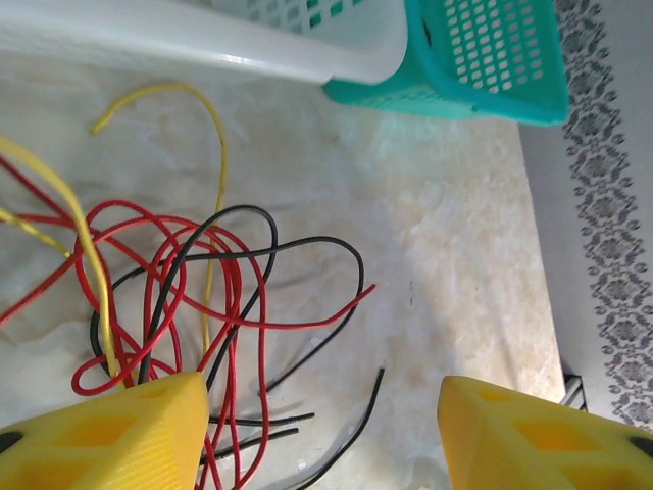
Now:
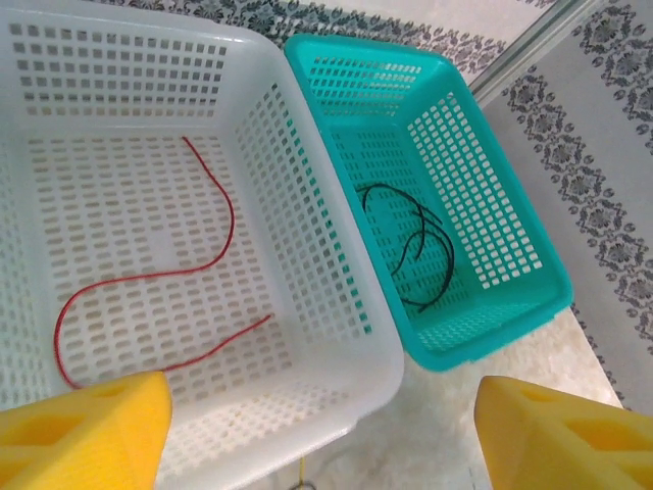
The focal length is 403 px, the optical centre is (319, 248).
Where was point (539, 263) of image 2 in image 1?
[540, 73]
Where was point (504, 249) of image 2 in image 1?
[502, 53]
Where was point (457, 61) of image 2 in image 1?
out of view
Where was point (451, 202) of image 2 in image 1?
out of view
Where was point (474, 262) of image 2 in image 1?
[460, 69]
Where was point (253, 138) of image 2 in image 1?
out of view
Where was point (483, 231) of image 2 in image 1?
[482, 28]
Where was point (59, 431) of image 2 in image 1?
on the gripper
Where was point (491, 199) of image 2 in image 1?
out of view
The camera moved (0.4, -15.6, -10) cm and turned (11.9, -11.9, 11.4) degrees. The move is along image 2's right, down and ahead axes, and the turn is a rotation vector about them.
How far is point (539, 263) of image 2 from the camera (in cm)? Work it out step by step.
In image 1: (540, 73)
Lens distortion: small
With the camera's turn undone = (540, 73) rotated by (-11.9, 11.9, -11.4) degrees = (604, 99)
Disparity in y = 99 - 263 = -164 px
Pixels from centre = 99 - 248 = -149 px
Depth = (focal length * move down - pixels from centre * move ahead) / disparity = (403 * (-15.6) - (-149) * (-10)) / (-164) = (-6286.8 - 1490) / (-164) = -7776.8 / (-164) = 47.4 cm
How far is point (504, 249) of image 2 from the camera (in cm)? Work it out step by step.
In image 1: (502, 53)
Lens distortion: small
With the camera's turn undone = (502, 53) rotated by (-11.9, 11.9, -11.4) degrees = (555, 92)
Disparity in y = 92 - 249 = -157 px
Pixels from centre = 92 - 248 = -156 px
Depth = (focal length * move down - pixels from centre * move ahead) / disparity = (403 * (-15.6) - (-156) * (-10)) / (-157) = (-6286.8 - 1560) / (-157) = -7846.8 / (-157) = 50.0 cm
